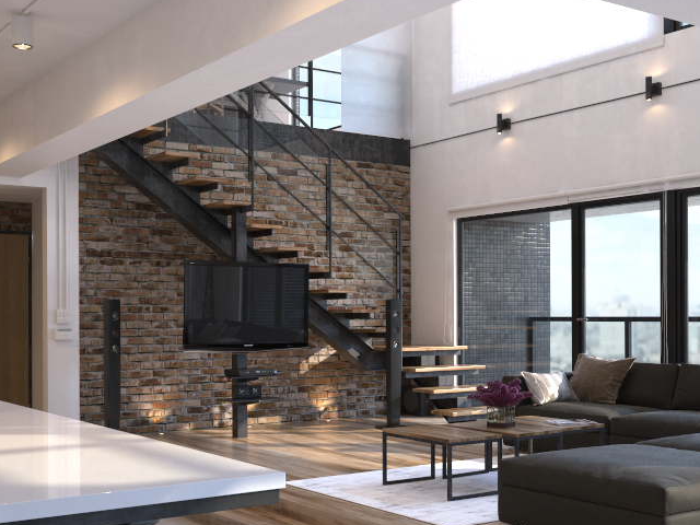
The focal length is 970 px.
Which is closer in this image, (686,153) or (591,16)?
(686,153)

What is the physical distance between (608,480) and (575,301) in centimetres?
458

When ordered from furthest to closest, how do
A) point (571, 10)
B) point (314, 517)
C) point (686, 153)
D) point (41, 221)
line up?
point (41, 221) → point (571, 10) → point (686, 153) → point (314, 517)

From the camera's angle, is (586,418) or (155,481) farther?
(586,418)

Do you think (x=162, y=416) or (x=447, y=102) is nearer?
(x=162, y=416)

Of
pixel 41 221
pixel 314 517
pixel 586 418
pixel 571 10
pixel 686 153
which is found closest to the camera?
pixel 314 517

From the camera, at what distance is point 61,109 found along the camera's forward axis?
6215 millimetres

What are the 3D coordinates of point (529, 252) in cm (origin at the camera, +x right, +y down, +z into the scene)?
(169, -9, 916)

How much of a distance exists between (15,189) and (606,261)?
16.9 ft

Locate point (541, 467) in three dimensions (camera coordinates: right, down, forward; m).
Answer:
(0.90, 0.97, 4.53)

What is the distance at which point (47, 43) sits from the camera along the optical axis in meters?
5.77

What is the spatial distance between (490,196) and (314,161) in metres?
1.90

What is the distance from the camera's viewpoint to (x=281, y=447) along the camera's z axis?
25.2 ft

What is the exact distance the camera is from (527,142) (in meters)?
9.14

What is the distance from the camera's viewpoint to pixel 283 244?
9.60 m

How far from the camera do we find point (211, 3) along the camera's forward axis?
14.8 ft

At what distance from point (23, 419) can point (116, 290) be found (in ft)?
17.6

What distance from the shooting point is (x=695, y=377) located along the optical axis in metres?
6.98

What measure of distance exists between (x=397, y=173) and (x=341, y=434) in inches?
126

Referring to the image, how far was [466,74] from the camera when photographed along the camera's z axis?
32.3ft

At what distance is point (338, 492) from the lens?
569 cm

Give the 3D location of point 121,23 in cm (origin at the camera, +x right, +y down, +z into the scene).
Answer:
(-125, -131, 539)

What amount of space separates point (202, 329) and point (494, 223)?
10.5 ft
